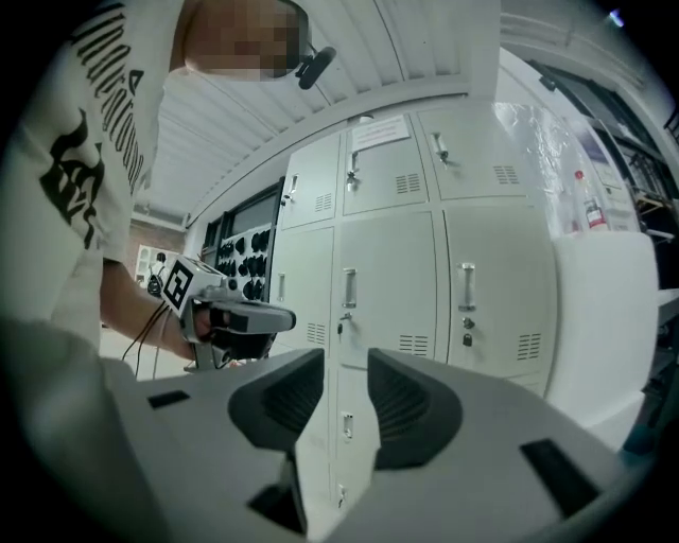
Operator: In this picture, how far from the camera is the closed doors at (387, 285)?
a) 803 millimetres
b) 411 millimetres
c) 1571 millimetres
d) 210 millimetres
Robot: b
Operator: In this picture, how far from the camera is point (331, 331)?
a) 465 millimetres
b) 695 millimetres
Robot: a
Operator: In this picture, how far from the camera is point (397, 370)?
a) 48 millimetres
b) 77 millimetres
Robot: b
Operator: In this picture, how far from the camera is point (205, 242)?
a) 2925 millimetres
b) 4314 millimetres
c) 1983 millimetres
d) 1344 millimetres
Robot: a
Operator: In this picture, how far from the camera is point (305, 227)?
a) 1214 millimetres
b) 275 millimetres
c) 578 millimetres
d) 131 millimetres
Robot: c
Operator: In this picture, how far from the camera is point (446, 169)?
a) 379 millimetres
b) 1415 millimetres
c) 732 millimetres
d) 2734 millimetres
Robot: a
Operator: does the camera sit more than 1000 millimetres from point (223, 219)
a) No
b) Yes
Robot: b
